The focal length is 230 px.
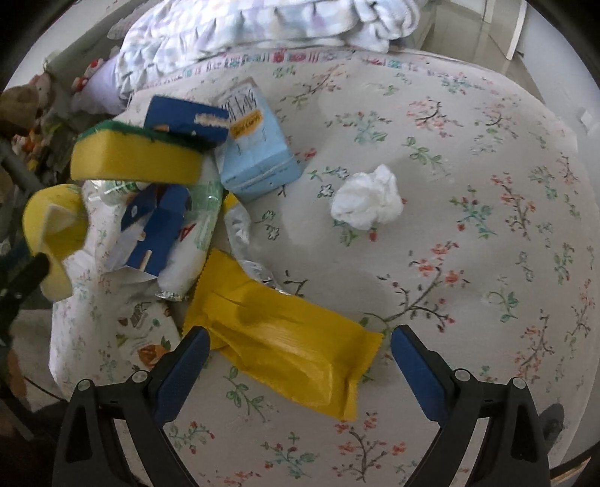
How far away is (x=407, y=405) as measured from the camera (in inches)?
4.55

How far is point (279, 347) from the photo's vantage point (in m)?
0.118

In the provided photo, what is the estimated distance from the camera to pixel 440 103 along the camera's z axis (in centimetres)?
15.8

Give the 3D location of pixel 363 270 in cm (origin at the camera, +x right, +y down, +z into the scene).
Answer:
(3.8, 0.4, 14.0)

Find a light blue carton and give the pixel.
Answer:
(259, 150)

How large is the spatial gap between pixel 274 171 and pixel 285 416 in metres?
0.161

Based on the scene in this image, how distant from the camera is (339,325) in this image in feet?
0.387

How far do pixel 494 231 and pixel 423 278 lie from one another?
73 mm

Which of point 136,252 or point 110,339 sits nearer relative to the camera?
point 136,252

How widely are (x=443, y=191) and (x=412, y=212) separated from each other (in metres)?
0.034

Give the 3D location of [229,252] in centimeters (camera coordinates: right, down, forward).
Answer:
(-5.2, -0.8, 16.1)

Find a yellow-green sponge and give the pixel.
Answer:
(139, 157)

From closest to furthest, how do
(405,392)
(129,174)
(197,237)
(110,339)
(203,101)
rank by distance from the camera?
(129,174) → (405,392) → (197,237) → (110,339) → (203,101)

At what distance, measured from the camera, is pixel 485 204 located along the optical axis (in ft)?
0.430

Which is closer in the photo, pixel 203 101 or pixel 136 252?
pixel 136 252

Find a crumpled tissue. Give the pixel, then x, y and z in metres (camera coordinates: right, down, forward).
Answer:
[368, 202], at (0.039, -0.036, 0.131)

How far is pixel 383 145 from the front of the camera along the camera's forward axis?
0.157 meters

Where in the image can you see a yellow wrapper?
(285, 337)

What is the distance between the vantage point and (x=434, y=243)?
134 mm

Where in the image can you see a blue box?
(184, 116)

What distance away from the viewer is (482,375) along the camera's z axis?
0.107m

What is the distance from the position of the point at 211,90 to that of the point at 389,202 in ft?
0.886
